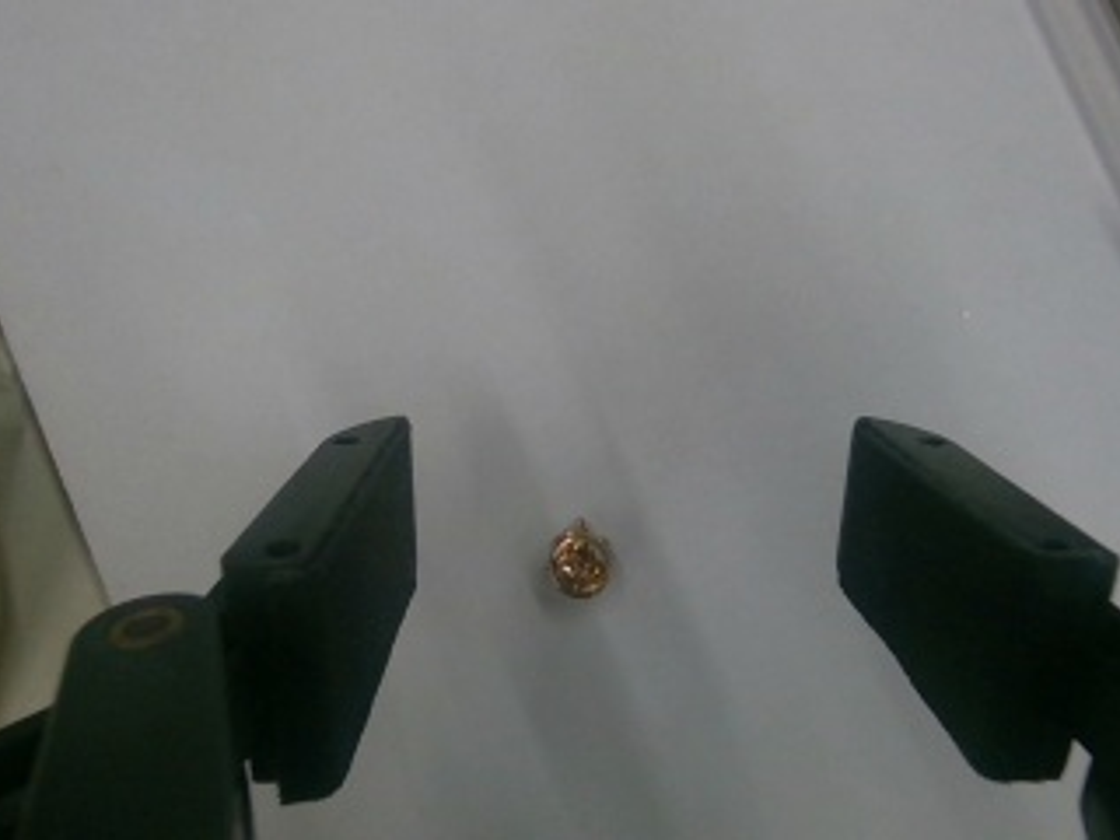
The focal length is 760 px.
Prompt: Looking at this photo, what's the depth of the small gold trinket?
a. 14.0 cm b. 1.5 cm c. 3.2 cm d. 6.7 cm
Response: a

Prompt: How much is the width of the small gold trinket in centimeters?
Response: 1.2 cm

